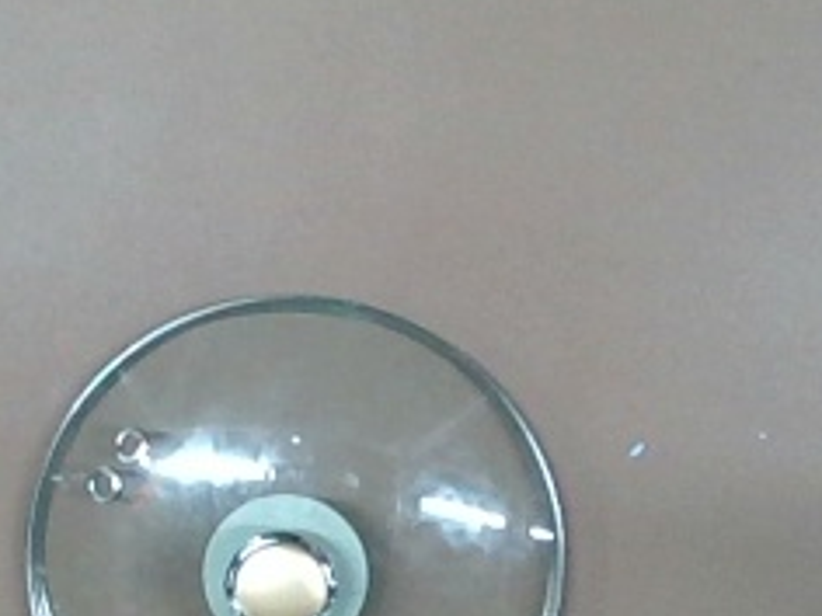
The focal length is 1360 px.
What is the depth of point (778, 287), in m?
0.594
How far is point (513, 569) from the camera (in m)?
0.608
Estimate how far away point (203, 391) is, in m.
0.609
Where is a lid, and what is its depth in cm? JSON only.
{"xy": [294, 523], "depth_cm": 57.4}
